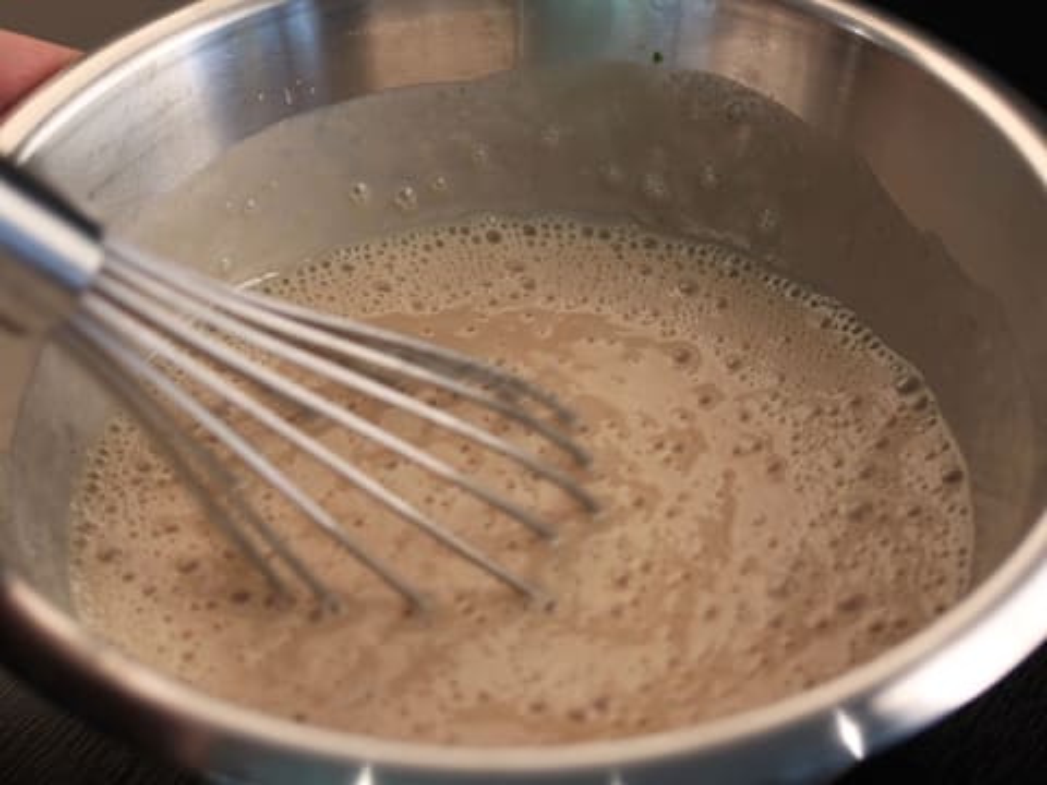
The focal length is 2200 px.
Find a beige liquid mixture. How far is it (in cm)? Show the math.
Position in the image: (655, 585)
Edge pixels: (79, 585), (956, 448)
Apparent size = sqrt((956 - 79)^2 + (585 - 448)^2) = 888 px
Actual size: about 17.5 cm
Depth = focal length * actual size / apparent size = 2200 * 17.5 / 888 = 43.4 cm
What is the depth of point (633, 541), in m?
0.429
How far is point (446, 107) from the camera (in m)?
0.492
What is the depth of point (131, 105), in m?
0.458
